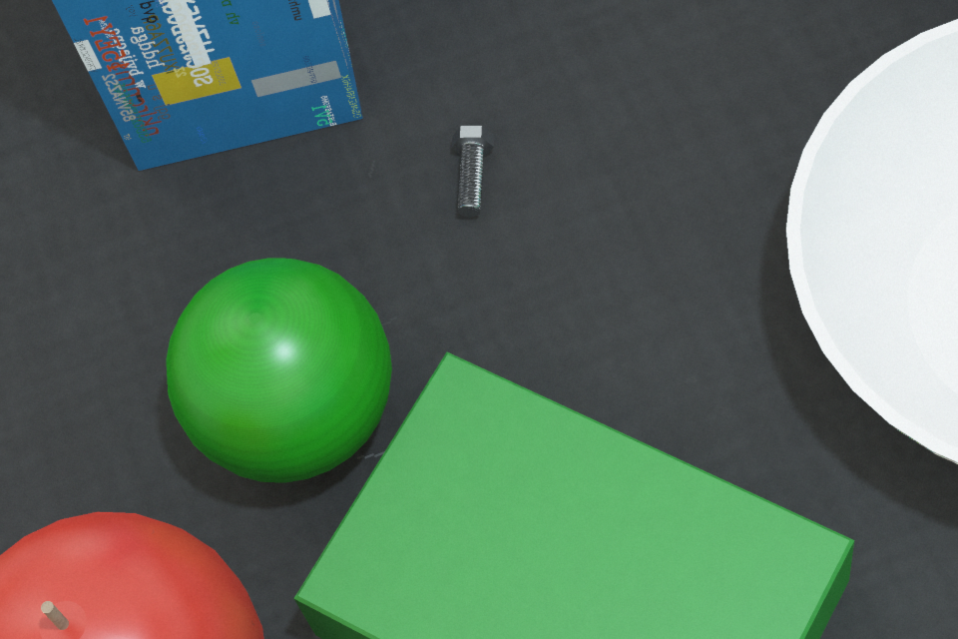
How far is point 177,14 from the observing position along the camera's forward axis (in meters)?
0.467

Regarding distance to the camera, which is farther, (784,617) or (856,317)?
(856,317)

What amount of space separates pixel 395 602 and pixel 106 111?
0.174m

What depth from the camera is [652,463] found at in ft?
1.431

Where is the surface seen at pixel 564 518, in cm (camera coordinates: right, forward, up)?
(1.9, 43.3, -4.3)

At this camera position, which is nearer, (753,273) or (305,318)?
(305,318)

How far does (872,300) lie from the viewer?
465mm

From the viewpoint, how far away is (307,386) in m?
0.434

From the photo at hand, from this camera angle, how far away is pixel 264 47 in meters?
0.484

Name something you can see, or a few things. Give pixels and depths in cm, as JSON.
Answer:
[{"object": "box", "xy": [560, 534], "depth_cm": 43.1}]

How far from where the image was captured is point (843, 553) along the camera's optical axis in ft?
1.384

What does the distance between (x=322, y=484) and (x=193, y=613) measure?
0.245 feet

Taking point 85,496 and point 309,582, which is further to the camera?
point 85,496

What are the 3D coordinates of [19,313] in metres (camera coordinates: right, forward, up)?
(-0.116, 0.504, 0.002)

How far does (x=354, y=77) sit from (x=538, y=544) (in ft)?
0.506

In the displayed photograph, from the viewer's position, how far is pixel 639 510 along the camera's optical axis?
0.432m

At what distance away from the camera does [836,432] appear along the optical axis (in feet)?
1.519

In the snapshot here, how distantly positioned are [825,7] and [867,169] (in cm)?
6.6
